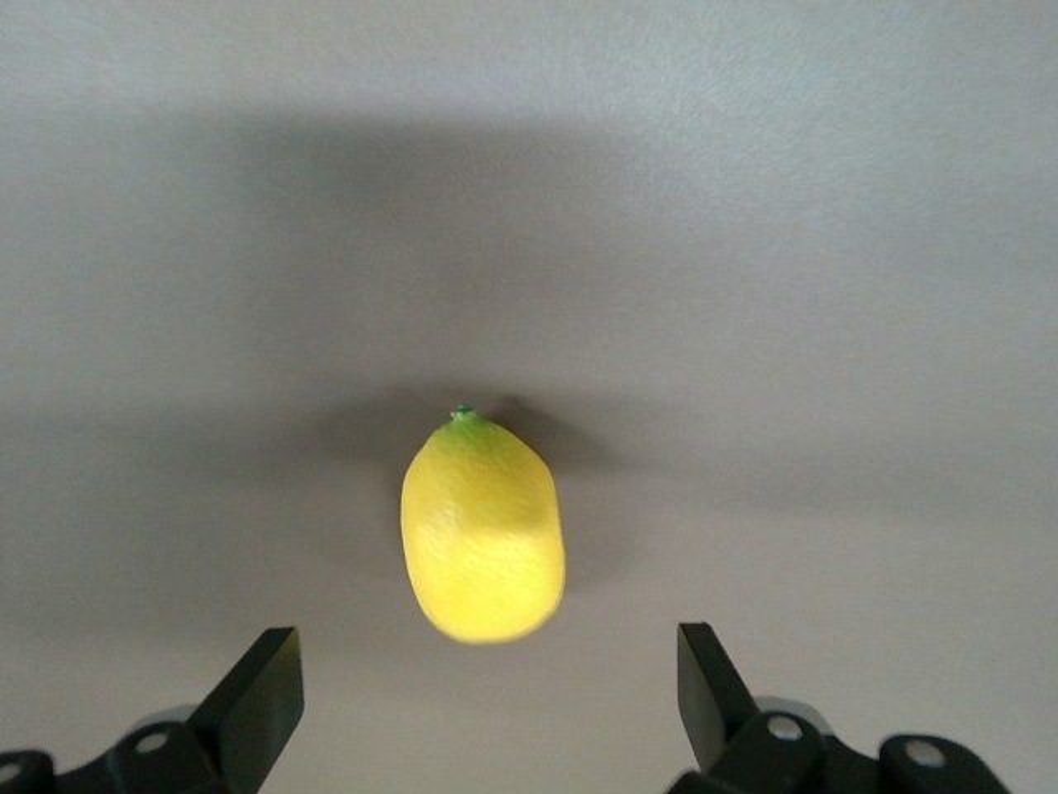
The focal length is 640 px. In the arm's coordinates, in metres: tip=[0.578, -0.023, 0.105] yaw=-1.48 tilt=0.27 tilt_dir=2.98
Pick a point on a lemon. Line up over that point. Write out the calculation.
Lemon: at (480, 503)
Where the gripper would land: (510, 514)
Error right in the image: about -0.010 m
Error up in the image: about 0.004 m
Image right, in the arm's axes = (cos(yaw), sin(yaw)) = (cos(-1.48), sin(-1.48)) = (0.091, -0.996)
Image up, in the arm's axes = (-sin(yaw), cos(yaw)) = (0.996, 0.091)
Move = error right * image right + error up * image up = -0.010 * (0.091, -0.996) + 0.004 * (0.996, 0.091) = (0.003, 0.010) m
Target = tip + move = (0.578, -0.023) + (0.003, 0.010) = (0.581, -0.013) m
Length of the move = sqrt(0.003^2 + 0.010^2) = 0.010 m
Lined up already (within 0.02 m)? 0.010 < 0.02, so yes
